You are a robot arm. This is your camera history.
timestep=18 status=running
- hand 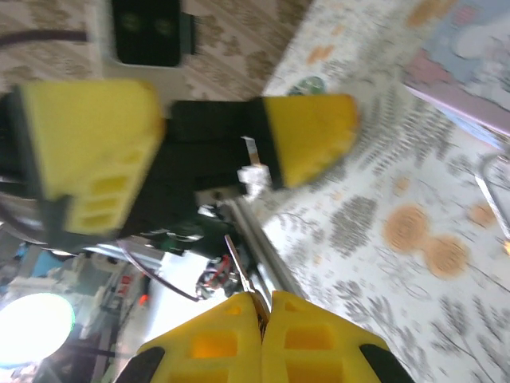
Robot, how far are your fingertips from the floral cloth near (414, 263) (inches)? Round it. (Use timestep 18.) 7
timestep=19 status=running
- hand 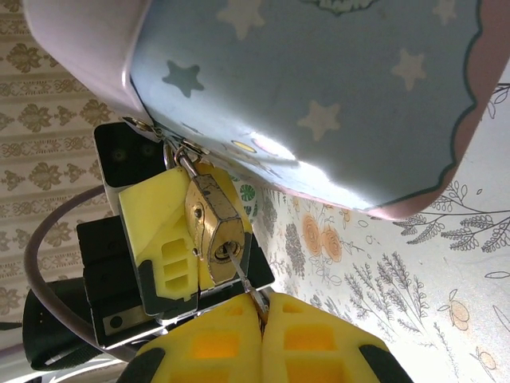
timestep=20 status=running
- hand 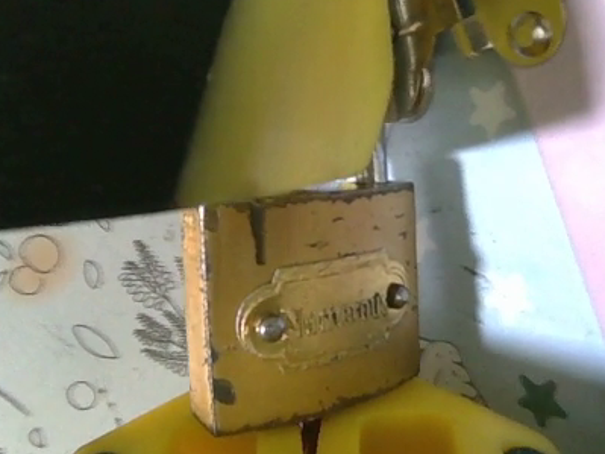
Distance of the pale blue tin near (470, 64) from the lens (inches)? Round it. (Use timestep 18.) 7
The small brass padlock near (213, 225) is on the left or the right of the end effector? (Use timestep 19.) left
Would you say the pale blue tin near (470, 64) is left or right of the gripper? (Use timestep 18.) right
